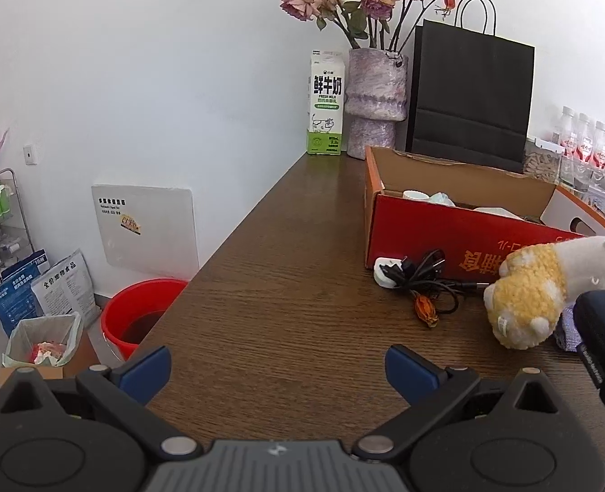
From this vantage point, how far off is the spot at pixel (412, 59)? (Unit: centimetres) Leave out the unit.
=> 66.3
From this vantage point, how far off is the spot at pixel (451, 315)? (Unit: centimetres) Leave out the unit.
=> 25.0
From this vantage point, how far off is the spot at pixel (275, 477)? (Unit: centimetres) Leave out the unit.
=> 4.8
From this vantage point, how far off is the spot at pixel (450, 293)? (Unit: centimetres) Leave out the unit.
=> 27.3
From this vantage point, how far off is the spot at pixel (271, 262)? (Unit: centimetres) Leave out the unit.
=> 31.1
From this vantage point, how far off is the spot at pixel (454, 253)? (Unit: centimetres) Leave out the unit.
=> 28.0
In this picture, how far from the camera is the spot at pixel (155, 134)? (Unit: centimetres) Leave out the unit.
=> 88.9
